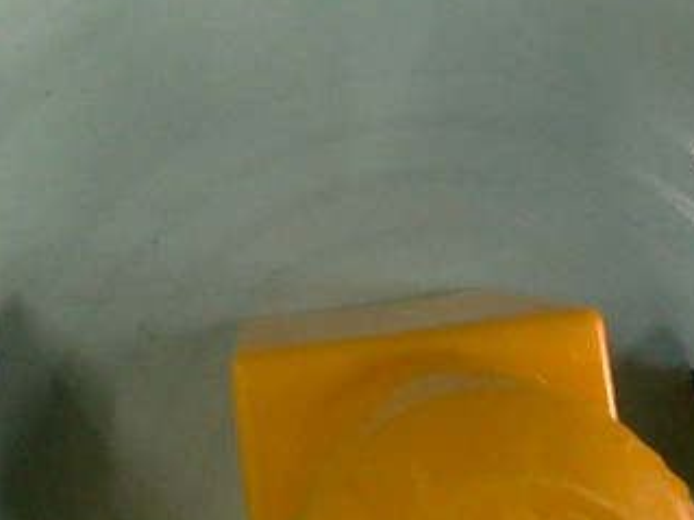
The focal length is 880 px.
Depth of the point at (44, 501) from the viewer? No need to be exact.
102 mm

How far off is the point at (525, 342) from whoever took this picture? No need to be exact.
85 mm

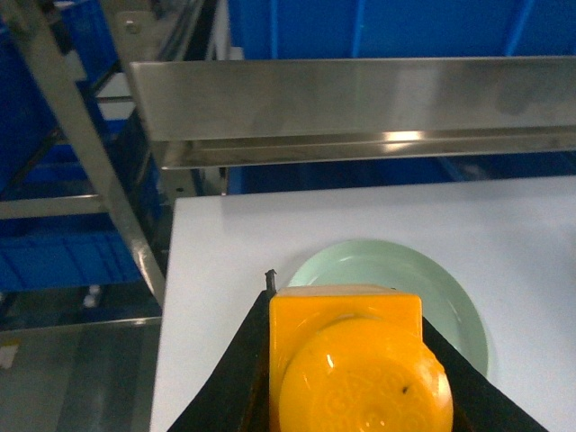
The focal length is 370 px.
Depth of the point at (210, 90) from the viewer? No need to be exact.
298 mm

How far off is the point at (372, 354) from whoever took this picture? No need to be exact.
60 mm

